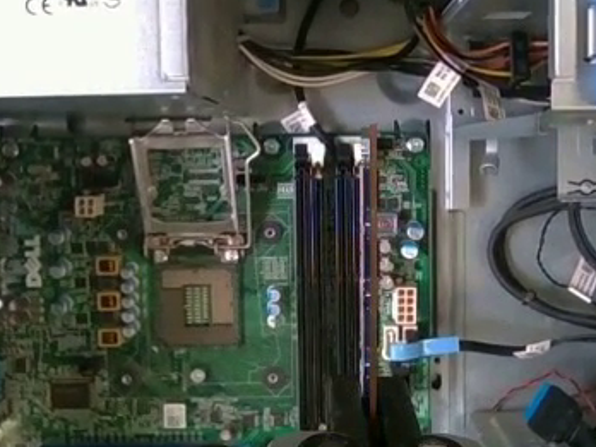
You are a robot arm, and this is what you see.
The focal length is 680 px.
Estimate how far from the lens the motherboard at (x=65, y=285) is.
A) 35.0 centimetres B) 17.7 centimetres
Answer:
A
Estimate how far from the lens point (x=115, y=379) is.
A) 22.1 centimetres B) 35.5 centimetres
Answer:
B
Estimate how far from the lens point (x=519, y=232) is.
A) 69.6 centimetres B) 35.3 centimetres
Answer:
B
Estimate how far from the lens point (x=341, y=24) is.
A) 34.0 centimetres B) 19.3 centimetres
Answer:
A
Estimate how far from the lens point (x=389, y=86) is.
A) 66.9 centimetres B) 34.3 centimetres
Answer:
B
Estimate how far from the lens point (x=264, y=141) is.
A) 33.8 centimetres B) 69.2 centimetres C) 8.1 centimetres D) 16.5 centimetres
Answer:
A
